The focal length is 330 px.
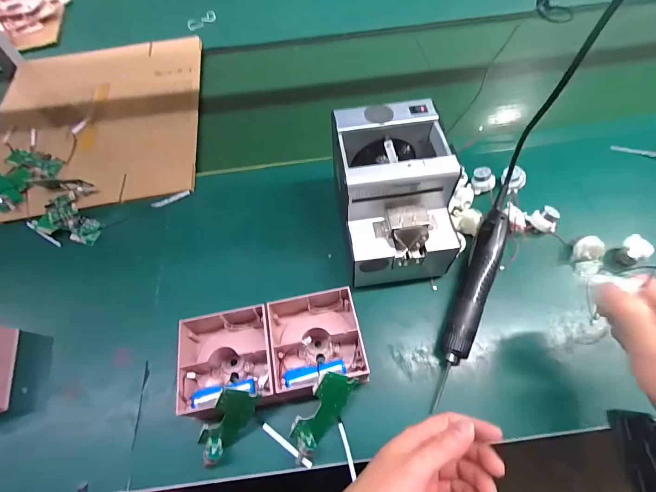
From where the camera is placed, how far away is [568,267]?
17.33 inches

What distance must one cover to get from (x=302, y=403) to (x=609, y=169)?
74.5 cm

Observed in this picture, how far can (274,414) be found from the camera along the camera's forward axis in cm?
37.9

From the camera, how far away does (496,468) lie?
0.283 metres

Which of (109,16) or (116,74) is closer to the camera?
(116,74)

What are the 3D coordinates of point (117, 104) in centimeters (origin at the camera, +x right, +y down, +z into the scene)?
(-42.4, -28.6, 67.1)

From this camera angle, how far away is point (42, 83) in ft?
2.246

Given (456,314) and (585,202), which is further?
(585,202)

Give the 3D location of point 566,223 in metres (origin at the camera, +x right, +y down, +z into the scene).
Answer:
(0.534, -0.050, 0.744)

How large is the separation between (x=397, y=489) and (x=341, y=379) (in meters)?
0.106

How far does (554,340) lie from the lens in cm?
40.6

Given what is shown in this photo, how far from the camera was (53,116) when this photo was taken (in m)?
0.648

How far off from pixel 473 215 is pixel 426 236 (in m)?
0.124

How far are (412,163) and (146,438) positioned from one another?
0.432m

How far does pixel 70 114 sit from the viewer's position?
639mm

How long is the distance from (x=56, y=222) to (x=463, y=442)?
0.596 metres

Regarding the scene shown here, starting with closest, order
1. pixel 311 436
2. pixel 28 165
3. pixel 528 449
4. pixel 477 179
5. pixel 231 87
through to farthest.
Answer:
pixel 311 436
pixel 477 179
pixel 28 165
pixel 231 87
pixel 528 449

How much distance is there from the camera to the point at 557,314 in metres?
0.416

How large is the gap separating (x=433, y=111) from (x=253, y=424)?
41.5 centimetres

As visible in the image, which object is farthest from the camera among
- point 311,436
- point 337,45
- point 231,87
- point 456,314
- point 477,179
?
point 337,45

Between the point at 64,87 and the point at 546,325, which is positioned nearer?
the point at 546,325

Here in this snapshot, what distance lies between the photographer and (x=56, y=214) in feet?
1.627

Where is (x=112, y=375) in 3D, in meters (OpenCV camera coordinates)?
(-0.270, 0.163, 0.418)
